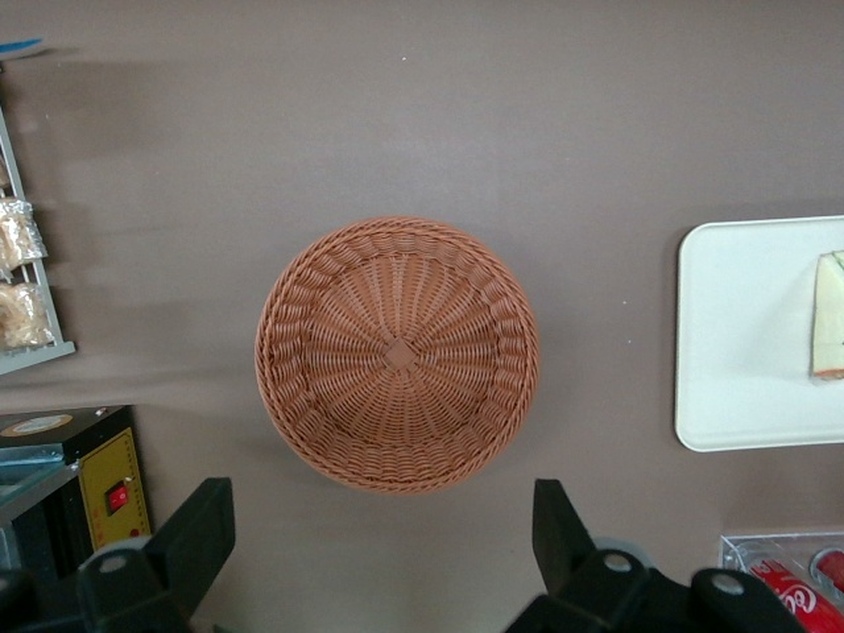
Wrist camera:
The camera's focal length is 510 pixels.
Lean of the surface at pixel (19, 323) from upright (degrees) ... 79
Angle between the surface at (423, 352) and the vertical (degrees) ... 83
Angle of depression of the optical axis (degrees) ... 82
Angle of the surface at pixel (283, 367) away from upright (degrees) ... 29
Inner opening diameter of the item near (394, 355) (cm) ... 27.3
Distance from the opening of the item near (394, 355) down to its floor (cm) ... 4.8
